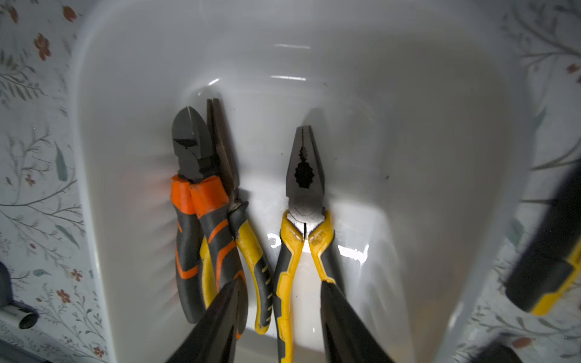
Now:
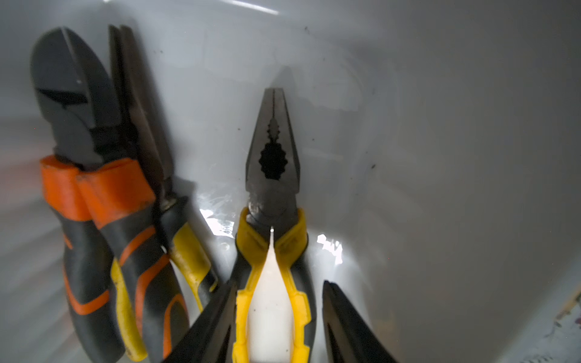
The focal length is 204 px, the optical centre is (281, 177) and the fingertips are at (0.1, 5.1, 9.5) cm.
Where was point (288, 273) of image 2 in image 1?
[319, 260]
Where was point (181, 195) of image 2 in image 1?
[244, 200]
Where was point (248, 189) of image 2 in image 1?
[288, 195]
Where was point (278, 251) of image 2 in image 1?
[310, 243]
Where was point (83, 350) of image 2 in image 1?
[181, 306]
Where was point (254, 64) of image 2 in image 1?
[291, 112]
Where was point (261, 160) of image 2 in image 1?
[295, 174]
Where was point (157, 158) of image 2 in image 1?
[230, 176]
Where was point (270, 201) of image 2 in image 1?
[303, 204]
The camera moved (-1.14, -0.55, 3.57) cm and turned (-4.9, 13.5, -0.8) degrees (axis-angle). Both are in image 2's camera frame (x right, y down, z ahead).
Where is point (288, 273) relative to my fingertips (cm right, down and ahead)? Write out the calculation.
Match in image 1: (319, 260)
Lens distortion: small
Without the rotation = (319, 260) rotated by (4.9, -13.5, 0.8) degrees = (269, 239)
Parallax in y = 239 - 273 = -34 px
Pixels from centre = 239 - 177 = 62 px
Depth = (focal length * move down - pixels from centre * move ahead) / parallax = (204 * (-0.55) - 62 * 3.57) / (-34) = (-112.2 - 221.34) / (-34) = -333.54 / (-34) = 9.8 cm
Right of the camera: about 0.3 cm
Down from the camera: about 4.3 cm
From the fingertips = (right, down, depth) - fingertips = (0.3, 4.3, 9.8) - (0.1, 5.1, 9.5) = (0.2, -0.8, 0.3) cm
Between the fingers? maybe
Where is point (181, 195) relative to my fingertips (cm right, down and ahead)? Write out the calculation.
Match in image 1: (244, 200)
Lens distortion: small, but non-square pixels can throw off triangulation
Depth by eye: about 10.3 cm
Right of the camera = (x - centre x) * depth / focal length = (181 - 281) * 10.3 / 204 = -5.0 cm
Down from the camera = (y - centre y) * depth / focal length = (195 - 177) * 10.3 / 204 = 0.9 cm
From the fingertips = (right, down, depth) - fingertips = (-5.0, 0.9, 10.3) - (0.1, 5.1, 9.5) = (-5.1, -4.2, 0.8) cm
Between the fingers? no
